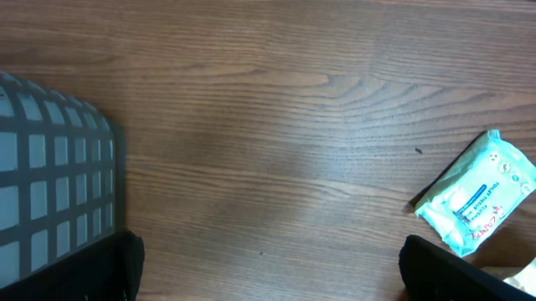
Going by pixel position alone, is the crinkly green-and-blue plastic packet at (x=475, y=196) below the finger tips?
no
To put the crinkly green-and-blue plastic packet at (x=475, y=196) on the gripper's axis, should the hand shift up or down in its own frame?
down
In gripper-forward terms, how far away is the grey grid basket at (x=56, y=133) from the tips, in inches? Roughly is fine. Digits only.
5
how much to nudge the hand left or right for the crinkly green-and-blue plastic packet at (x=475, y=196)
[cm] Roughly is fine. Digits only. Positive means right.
+22
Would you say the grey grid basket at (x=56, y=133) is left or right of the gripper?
left
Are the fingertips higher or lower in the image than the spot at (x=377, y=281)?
higher
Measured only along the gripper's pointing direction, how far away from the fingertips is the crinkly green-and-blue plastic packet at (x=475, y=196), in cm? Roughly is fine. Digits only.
16
